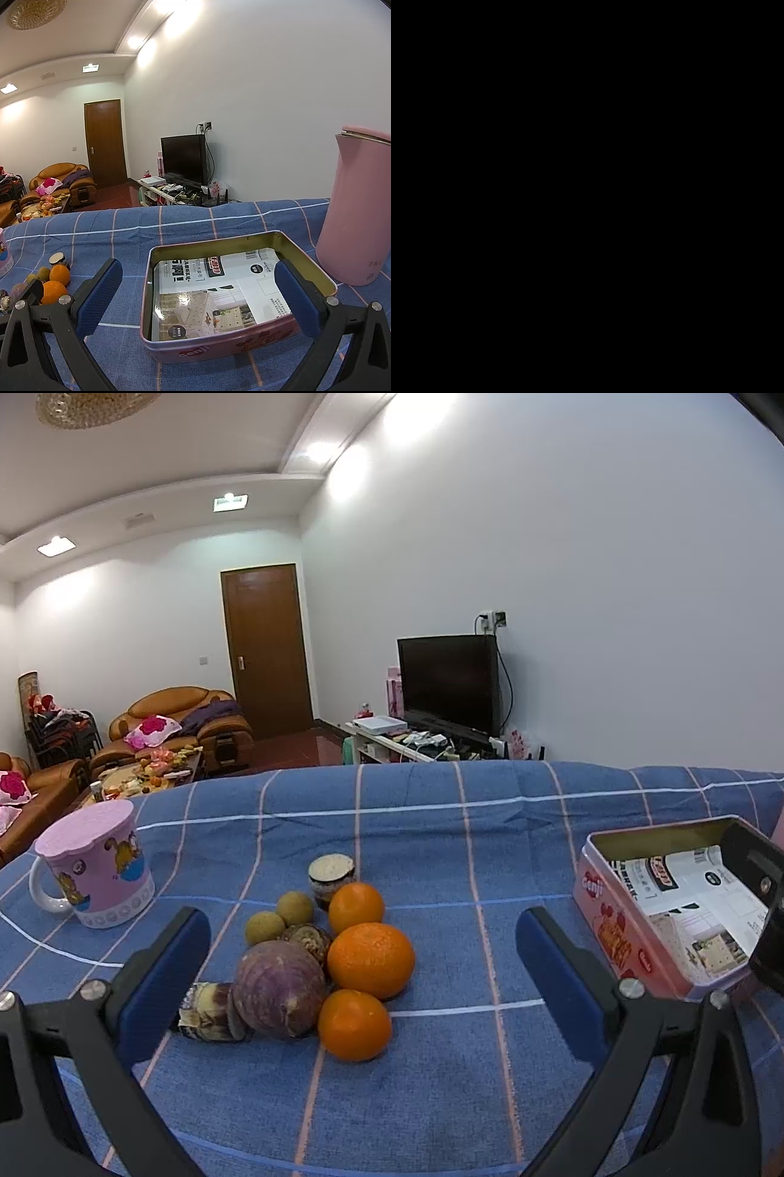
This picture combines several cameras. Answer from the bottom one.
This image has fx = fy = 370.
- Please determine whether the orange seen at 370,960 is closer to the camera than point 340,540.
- yes
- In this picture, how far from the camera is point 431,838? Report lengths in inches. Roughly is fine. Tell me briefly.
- Looking through the camera, point 431,838 is about 12 in away.
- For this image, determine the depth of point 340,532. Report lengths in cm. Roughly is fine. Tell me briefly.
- Point 340,532 has a depth from the camera of 273 cm.
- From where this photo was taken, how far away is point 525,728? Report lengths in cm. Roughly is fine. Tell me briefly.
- From where the picture was taken, point 525,728 is about 156 cm away.
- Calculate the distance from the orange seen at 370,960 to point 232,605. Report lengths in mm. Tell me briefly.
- The Euclidean distance from the orange seen at 370,960 to point 232,605 measures 4408 mm.
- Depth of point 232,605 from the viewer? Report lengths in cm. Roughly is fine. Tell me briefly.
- From where the picture was taken, point 232,605 is about 358 cm away.
